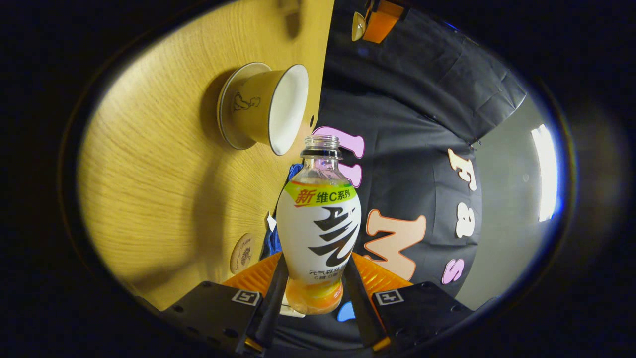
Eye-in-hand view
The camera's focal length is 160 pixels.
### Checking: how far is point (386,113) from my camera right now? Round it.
about 0.73 metres

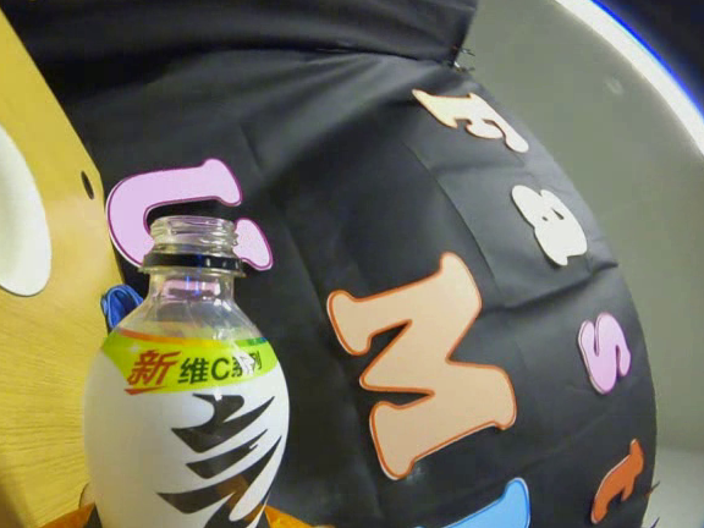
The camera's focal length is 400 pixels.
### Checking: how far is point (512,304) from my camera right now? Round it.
about 0.72 metres

